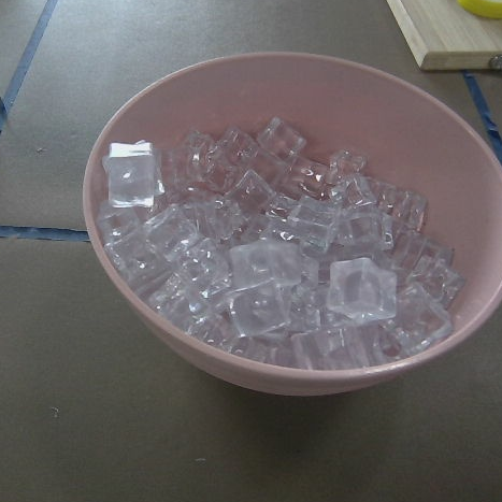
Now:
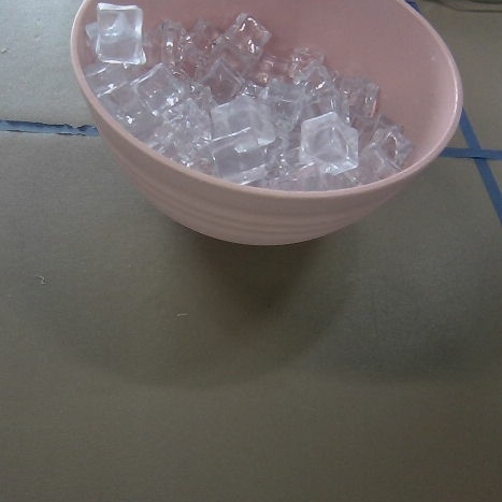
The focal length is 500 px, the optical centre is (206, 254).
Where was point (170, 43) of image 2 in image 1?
[196, 157]
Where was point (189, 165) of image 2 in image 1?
[201, 321]
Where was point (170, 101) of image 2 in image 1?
[185, 243]
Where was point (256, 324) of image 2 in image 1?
[281, 474]
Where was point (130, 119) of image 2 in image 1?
[142, 264]
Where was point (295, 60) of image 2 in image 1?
[333, 165]
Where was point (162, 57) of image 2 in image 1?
[188, 172]
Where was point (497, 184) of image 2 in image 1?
out of view
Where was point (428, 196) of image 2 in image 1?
hidden
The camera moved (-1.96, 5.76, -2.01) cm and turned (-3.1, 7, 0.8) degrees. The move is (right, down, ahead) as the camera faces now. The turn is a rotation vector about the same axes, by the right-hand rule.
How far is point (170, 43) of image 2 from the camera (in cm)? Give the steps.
Same point in image 1: (196, 157)
Lens distortion: small
Without the rotation = (196, 157) rotated by (3.1, -7, -0.8) degrees = (132, 128)
Shift in y = 128 - 43 = 85 px
Pixels from centre = 128 - 254 = -126 px
Depth = (focal length × move down - pixels from centre × move ahead) / shift = (500 × 5.76 - (-126) × (-2.01)) / 85 = (2880 - 253.26) / 85 = 2626.74 / 85 = 30.9 cm
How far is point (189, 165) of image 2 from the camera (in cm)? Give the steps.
Same point in image 1: (201, 321)
Lens distortion: small
Without the rotation = (201, 321) rotated by (3.1, -7, -0.8) degrees = (140, 295)
Shift in y = 295 - 165 = 130 px
Pixels from centre = 295 - 254 = 41 px
Depth = (focal length × move down - pixels from centre × move ahead) / shift = (500 × 5.76 - 41 × (-2.01)) / 130 = (2880 - (-82.41)) / 130 = 2962.41 / 130 = 22.8 cm
